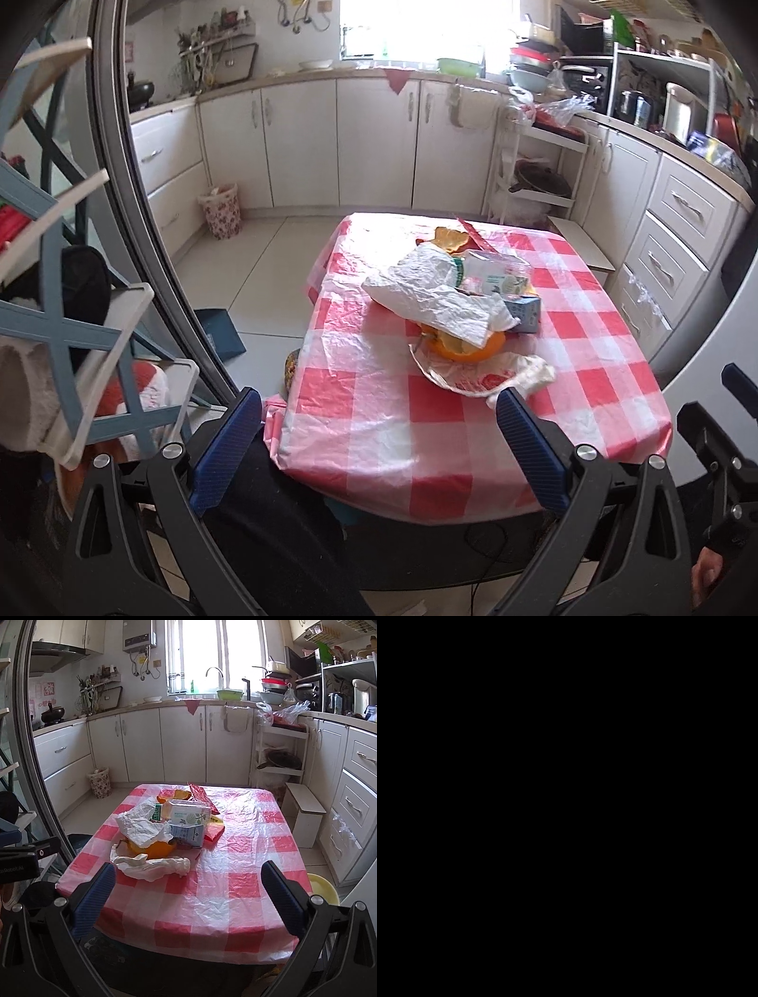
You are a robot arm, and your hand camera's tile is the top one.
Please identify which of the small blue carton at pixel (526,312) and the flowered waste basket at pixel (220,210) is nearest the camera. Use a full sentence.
Of the two, the small blue carton at pixel (526,312) and the flowered waste basket at pixel (220,210), the one nearest the camera is the small blue carton.

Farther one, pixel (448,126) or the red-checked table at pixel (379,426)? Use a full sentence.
Comparing how far pixel (448,126) and the red-checked table at pixel (379,426) are from the camera, the farther is pixel (448,126).

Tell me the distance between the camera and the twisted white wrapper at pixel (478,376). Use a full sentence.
In this image, the depth of the twisted white wrapper at pixel (478,376) is roughly 29.0cm.

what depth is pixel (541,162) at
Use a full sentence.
From where the picture was taken, pixel (541,162) is about 113.4cm away.

